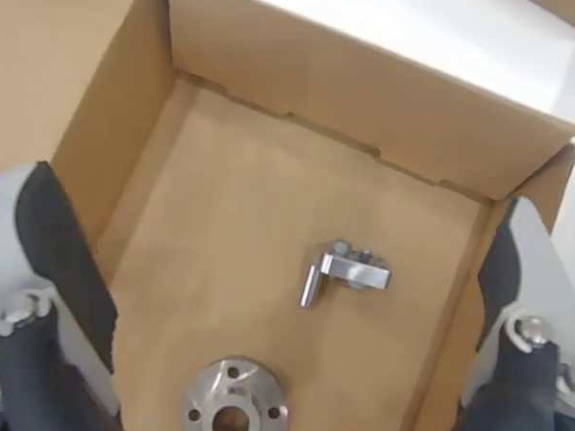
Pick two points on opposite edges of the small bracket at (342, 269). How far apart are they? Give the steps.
Actual size ≈ 4.2 cm
Endpoints: (305, 278), (381, 260)
Size in the image = √((381 − 305)² + (278 − 260)²) = 78 px
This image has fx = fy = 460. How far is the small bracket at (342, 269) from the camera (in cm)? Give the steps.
Distance from the camera = focal length × actual size ÷ size in the image = 460 × 4.2 ÷ 78 = 24.8 cm
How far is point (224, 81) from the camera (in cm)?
26.6
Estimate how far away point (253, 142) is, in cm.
26.9
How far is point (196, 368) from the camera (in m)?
0.25
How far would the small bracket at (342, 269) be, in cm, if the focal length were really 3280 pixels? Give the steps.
Distance from the camera = focal length × actual size ÷ size in the image = 3280 × 4.2 ÷ 78 = 176.6 cm
